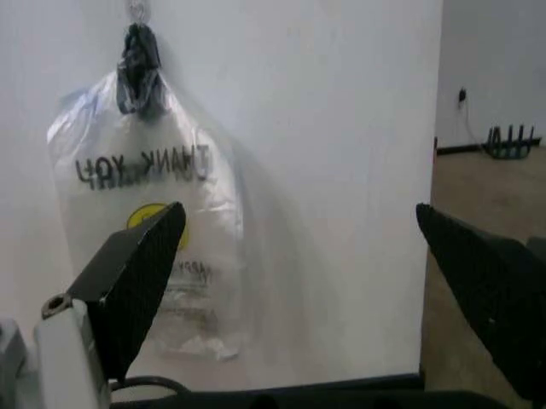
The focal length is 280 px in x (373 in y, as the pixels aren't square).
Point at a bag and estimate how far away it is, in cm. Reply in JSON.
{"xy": [130, 152], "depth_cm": 46.7}
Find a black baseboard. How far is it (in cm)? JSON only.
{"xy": [465, 148], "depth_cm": 244.1}
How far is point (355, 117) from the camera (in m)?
0.493
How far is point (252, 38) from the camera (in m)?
0.464
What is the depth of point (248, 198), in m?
0.520
